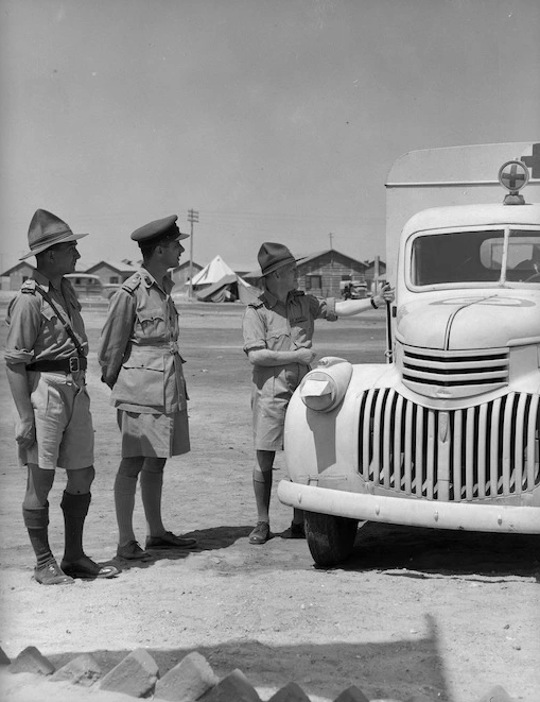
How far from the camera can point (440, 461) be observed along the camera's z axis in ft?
17.3

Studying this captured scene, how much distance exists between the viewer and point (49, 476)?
210 inches

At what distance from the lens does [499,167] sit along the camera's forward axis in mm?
7167

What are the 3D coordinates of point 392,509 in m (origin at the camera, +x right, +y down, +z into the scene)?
(0.63, 0.82, 5.24)

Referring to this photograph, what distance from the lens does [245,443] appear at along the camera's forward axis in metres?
10.0

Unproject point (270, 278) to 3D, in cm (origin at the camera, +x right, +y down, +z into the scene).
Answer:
(0, -47, 651)

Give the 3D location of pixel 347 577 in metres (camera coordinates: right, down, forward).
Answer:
(0.43, 1.24, 5.54)

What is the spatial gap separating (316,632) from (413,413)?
4.44 ft

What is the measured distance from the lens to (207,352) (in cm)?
2119

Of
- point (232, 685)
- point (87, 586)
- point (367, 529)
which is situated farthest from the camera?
point (367, 529)

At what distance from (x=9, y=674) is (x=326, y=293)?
72.2 meters

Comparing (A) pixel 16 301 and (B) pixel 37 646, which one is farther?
(A) pixel 16 301

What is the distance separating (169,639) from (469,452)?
180 cm

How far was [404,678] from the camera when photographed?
13.4 ft

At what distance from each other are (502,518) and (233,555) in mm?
1733

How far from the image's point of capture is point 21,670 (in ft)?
13.3

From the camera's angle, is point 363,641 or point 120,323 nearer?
point 363,641

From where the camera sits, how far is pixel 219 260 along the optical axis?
72.5 m

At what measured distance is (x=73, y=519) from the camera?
5.50 meters

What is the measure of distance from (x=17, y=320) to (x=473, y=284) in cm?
284

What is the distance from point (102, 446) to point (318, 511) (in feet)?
15.2

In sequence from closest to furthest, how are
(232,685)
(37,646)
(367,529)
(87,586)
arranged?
(232,685) → (37,646) → (87,586) → (367,529)
